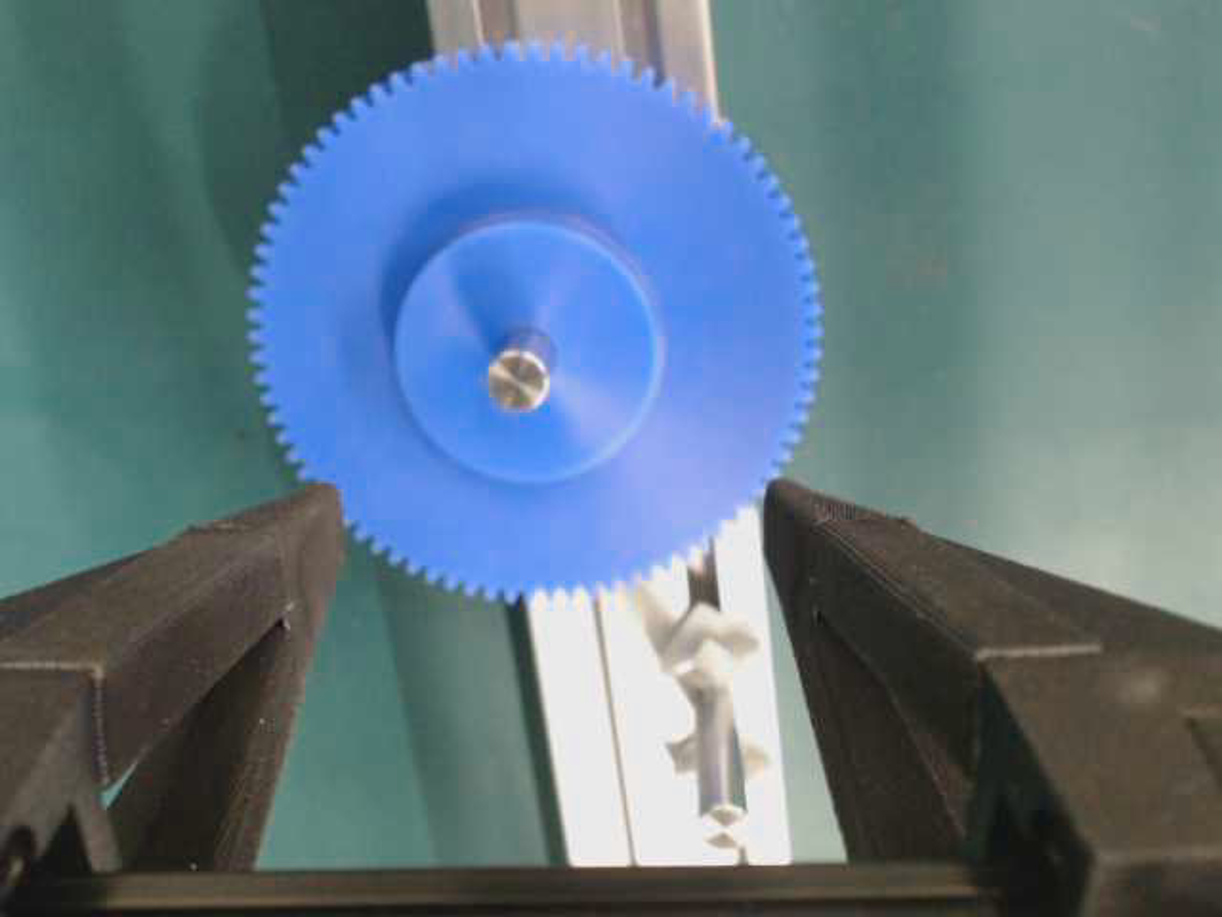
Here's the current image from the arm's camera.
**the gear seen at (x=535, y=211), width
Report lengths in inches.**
5

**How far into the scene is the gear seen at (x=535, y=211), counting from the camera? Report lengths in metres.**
0.24

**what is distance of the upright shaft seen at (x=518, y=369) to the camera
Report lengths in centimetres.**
23

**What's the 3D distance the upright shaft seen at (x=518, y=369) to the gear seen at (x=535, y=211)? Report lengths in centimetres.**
3

